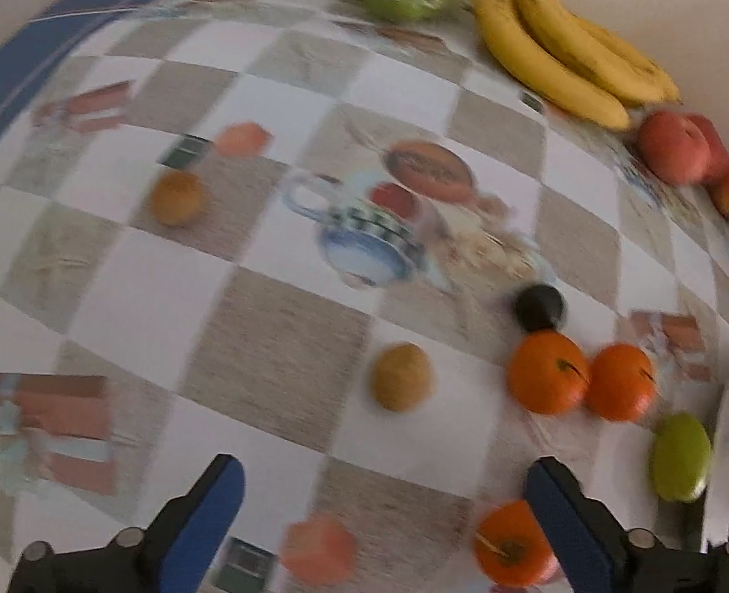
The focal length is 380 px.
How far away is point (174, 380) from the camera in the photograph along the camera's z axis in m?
0.140

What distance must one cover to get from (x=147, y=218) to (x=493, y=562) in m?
0.217

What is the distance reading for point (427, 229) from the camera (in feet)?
0.614

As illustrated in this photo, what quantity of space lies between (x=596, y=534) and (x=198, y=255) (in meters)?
0.178

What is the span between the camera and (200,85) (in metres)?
0.201

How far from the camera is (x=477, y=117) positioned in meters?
0.225

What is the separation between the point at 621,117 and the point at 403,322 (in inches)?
10.67

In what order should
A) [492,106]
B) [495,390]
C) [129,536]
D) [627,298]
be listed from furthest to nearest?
[492,106], [627,298], [495,390], [129,536]

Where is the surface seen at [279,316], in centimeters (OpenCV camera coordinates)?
(-3.6, 0.8, 15.8)

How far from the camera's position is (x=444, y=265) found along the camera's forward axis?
0.181 metres

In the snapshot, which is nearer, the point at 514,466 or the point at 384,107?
the point at 514,466

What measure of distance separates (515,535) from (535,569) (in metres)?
0.018

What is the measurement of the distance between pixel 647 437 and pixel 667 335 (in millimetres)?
74

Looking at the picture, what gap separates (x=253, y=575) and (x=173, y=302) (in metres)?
0.119

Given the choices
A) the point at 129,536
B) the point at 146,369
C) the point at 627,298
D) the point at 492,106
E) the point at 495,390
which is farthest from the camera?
the point at 492,106

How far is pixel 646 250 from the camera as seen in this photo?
217mm

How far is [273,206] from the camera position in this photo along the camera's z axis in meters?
0.178

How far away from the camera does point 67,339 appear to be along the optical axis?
13.6 cm

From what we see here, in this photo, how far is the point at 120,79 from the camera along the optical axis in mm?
196

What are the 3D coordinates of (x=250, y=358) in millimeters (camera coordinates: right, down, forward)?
(-47, 24, 149)

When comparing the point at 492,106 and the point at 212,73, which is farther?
the point at 492,106

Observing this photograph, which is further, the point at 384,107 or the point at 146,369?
the point at 384,107

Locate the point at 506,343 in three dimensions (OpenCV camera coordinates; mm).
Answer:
(68, 21, 172)
